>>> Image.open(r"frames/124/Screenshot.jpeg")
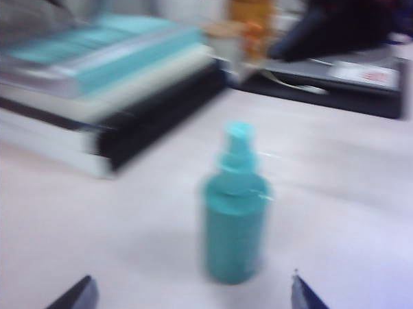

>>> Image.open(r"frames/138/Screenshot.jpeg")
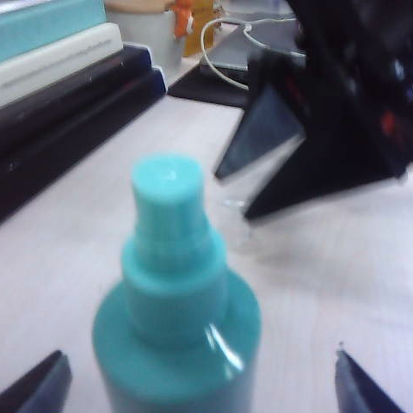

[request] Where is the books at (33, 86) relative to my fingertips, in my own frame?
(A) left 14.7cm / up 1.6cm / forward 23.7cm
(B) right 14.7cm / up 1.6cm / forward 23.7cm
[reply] A
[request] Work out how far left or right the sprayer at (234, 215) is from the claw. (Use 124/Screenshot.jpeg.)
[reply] right 1.6cm
